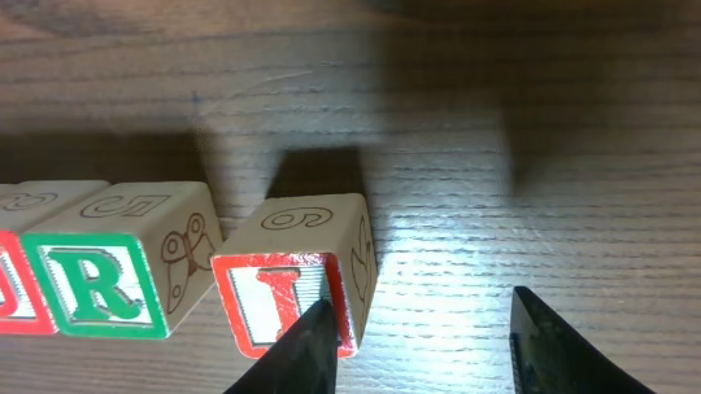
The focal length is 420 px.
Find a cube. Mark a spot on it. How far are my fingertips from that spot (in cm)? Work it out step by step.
Where the fingertips would meet: at (407, 331), depth ≈ 9.5 cm
Cube: at (120, 252), depth ≈ 9.4 cm
Forward = object depth - fingertip depth = 9.4 - 9.5 = -0.1 cm
Right of the fingertips ≈ -6.5 cm
Down from the fingertips ≈ -1.8 cm
Total distance = √(forward² + right² + down²) = √((-0.1)² + (-6.5)² + (-1.8)²) = 6.7 cm
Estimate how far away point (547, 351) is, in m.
0.070
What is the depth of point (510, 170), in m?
0.110
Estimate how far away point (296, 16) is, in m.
0.101
